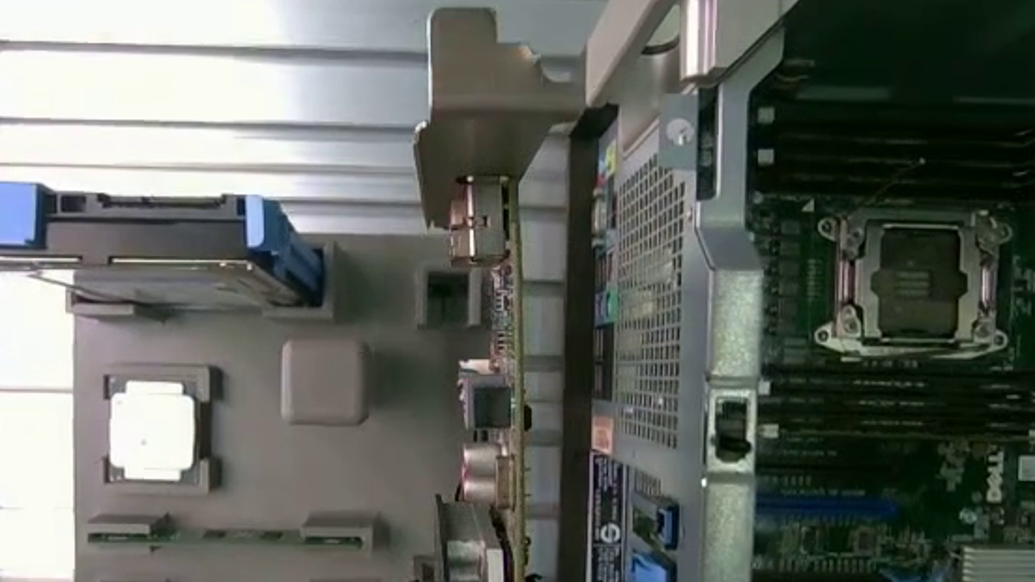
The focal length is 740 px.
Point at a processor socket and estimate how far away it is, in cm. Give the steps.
Location: (916, 268)
Edges: (834, 281), (995, 285)
Apparent size = √((995 − 834)² + (285 − 281)²) = 161 px
True size ≈ 8.4 cm
Depth = focal length × true size ÷ apparent size = 740 × 8.4 ÷ 161 = 38.6 cm
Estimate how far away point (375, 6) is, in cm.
38.6
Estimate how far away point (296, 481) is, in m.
0.389
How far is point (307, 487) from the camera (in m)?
0.390
